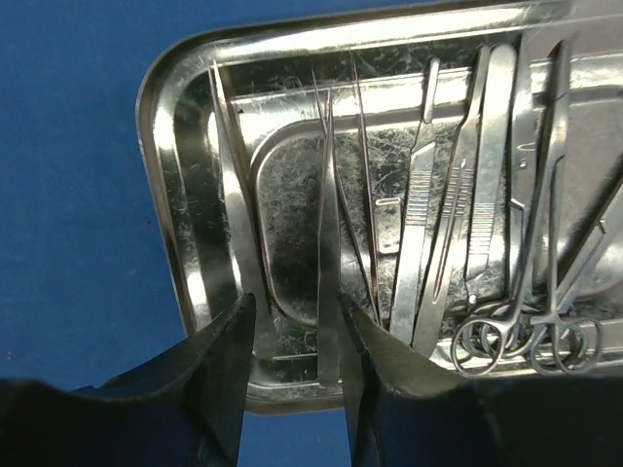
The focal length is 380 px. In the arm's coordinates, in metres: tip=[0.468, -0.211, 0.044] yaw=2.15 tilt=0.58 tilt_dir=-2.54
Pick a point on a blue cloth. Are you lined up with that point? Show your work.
Blue cloth: pixel (90, 306)
Where the gripper would land: (299, 279)
Gap right in the picture ~ -0.095 m
Gap up in the picture ~ -0.013 m
Picture right, in the arm's axes = (cos(yaw), sin(yaw)) = (cos(2.15), sin(2.15)) = (-0.547, 0.837)
Picture up, in the arm's axes = (-sin(yaw), cos(yaw)) = (-0.837, -0.547)
Move = gap right * picture right + gap up * picture up = -0.095 * (-0.547, 0.837) + (-0.013) * (-0.837, -0.547) = (0.063, -0.072) m
New position = tip + move = (0.468, -0.211) + (0.063, -0.072) = (0.531, -0.283) m
Distance to move = sqrt(0.063**2 + (-0.072)**2) = 0.096 m
Lined up (within 0.02 m)? 0.096 >= 0.02, so no
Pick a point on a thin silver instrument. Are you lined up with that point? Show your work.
Thin silver instrument: pixel (414, 253)
Where the gripper would land: (299, 279)
Gap right in the picture ~ 0.050 m
Gap up in the picture ~ 0.013 m
Picture right, in the arm's axes = (cos(yaw), sin(yaw)) = (cos(2.15), sin(2.15)) = (-0.547, 0.837)
Picture up, in the arm's axes = (-sin(yaw), cos(yaw)) = (-0.837, -0.547)
Move = gap right * picture right + gap up * picture up = 0.050 * (-0.547, 0.837) + 0.013 * (-0.837, -0.547) = (-0.038, 0.035) m
New position = tip + move = (0.468, -0.211) + (-0.038, 0.035) = (0.430, -0.176) m
Distance to move = sqrt((-0.038)**2 + 0.035**2) = 0.052 m
Lined up (within 0.02 m)? 0.052 >= 0.02, so no
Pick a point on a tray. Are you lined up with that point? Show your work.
Tray: pixel (267, 62)
Where the gripper would land: (299, 279)
Gap right in the picture ~ -0.012 m
Gap up in the picture ~ 0.089 m
Picture right, in the arm's axes = (cos(yaw), sin(yaw)) = (cos(2.15), sin(2.15)) = (-0.547, 0.837)
Picture up, in the arm's axes = (-sin(yaw), cos(yaw)) = (-0.837, -0.547)
Move = gap right * picture right + gap up * picture up = -0.012 * (-0.547, 0.837) + 0.089 * (-0.837, -0.547) = (-0.068, -0.059) m
New position = tip + move = (0.468, -0.211) + (-0.068, -0.059) = (0.400, -0.270) m
Distance to move = sqrt((-0.068)**2 + (-0.059)**2) = 0.090 m
Lined up (within 0.02 m)? 0.090 >= 0.02, so no
